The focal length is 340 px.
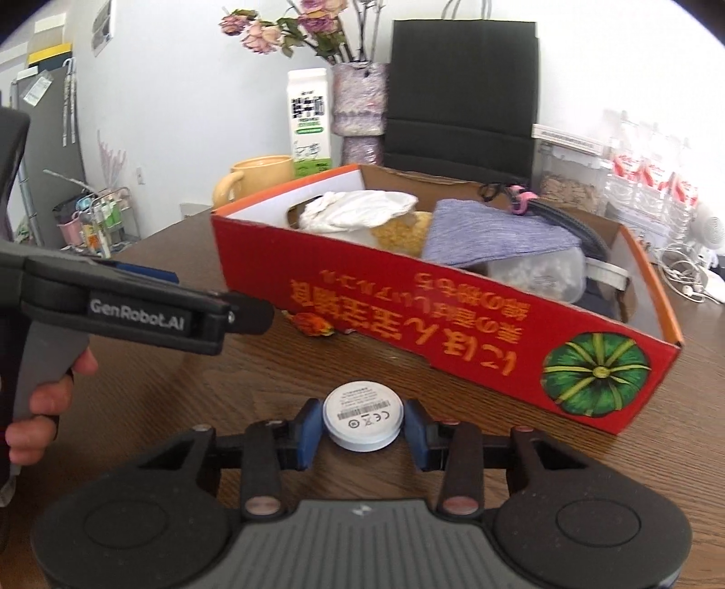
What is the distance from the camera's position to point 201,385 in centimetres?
19.1

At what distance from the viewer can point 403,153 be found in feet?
1.722

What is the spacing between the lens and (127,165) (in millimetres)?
1252

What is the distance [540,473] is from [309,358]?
16.7cm

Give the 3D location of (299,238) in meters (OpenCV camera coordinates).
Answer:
(-0.039, -0.054, 0.198)

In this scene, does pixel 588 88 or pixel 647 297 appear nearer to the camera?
pixel 647 297

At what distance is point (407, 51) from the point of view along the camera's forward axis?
0.415 m

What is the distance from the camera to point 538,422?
16.6 centimetres

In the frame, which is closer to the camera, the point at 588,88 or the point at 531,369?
the point at 531,369

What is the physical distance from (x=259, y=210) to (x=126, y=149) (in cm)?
162.1

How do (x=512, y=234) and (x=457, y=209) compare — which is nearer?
(x=512, y=234)

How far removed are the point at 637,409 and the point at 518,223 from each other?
14.3 centimetres

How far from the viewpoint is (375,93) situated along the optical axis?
19.19 inches

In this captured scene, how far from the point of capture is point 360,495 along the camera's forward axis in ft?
0.453

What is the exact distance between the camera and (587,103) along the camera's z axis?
386 millimetres

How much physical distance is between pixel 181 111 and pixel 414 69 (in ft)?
3.043

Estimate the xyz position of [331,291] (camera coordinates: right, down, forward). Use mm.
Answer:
(-20, -22, 211)

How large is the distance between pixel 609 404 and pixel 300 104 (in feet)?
2.021

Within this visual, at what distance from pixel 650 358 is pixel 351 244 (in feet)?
0.553

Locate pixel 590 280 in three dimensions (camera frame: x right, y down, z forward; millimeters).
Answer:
(183, -38, 226)

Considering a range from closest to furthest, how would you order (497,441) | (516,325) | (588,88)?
(497,441) < (516,325) < (588,88)

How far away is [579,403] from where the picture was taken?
155mm

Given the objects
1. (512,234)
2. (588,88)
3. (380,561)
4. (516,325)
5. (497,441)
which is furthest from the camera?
(588,88)
